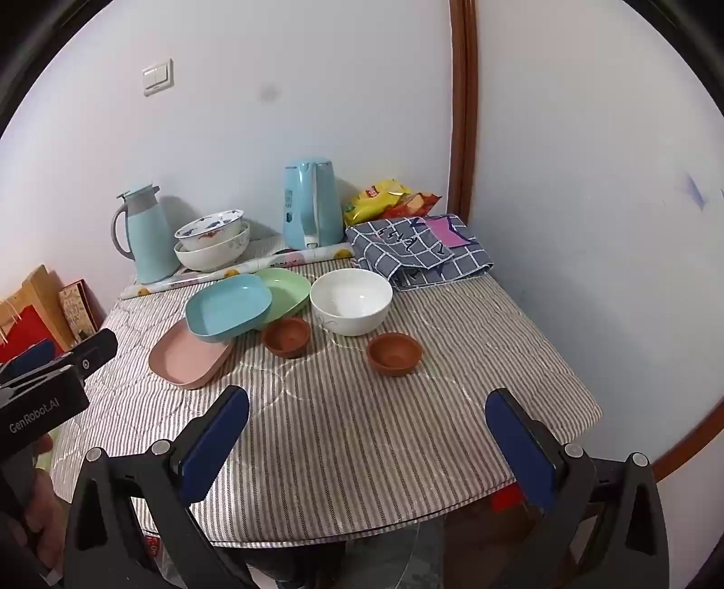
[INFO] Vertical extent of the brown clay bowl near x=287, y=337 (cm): 2.7
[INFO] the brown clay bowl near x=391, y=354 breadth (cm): 7.3
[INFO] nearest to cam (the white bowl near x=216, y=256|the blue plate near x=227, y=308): blue plate
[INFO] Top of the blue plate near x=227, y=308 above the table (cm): 6.1
